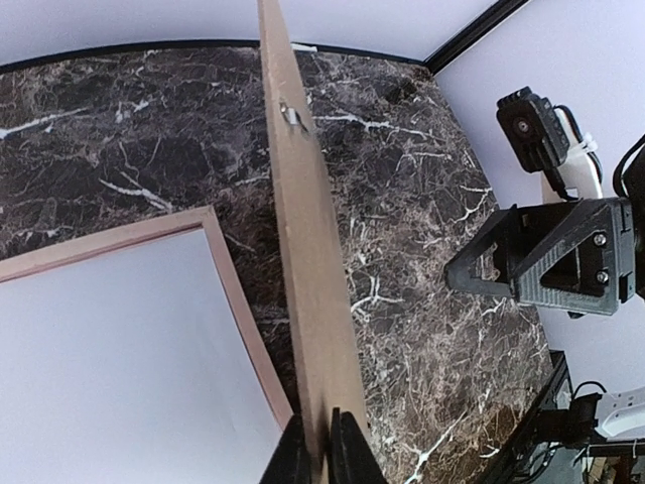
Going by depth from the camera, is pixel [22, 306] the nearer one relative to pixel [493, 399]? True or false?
True.

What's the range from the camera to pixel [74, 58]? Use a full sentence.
Measured from the camera, pixel [74, 58] is 29 cm away.

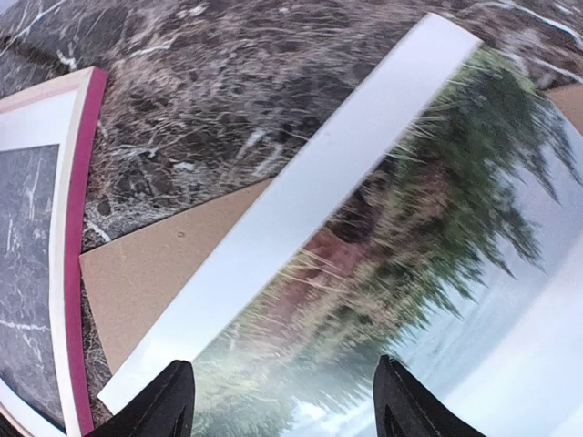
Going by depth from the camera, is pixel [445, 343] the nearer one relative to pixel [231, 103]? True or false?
True.

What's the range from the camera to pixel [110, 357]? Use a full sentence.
Measured from the camera, pixel [110, 357] is 21 cm away.

